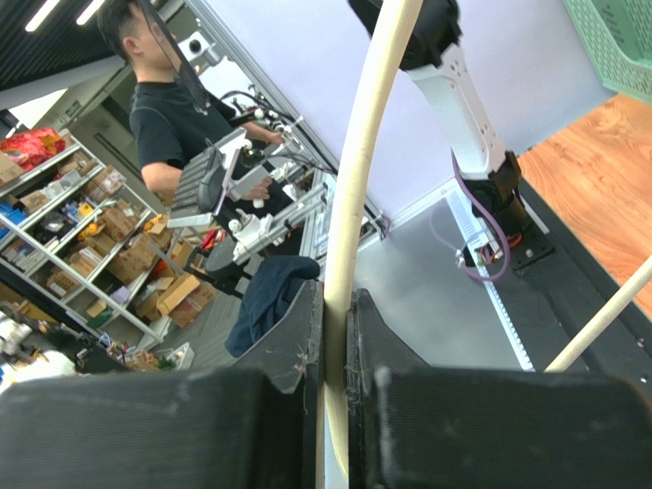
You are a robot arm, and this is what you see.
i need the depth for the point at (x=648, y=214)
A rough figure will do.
The camera is 0.59 m from the point at (x=648, y=214).
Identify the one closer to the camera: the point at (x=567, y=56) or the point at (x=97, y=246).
Pretty sure it's the point at (x=567, y=56).
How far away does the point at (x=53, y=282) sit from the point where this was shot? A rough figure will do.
It's 4.07 m away.
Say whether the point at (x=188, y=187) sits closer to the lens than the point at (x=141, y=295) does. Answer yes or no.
Yes
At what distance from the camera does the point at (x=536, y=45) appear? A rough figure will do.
Looks like 0.87 m.
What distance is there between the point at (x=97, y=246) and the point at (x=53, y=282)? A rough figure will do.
Looks like 0.52 m.
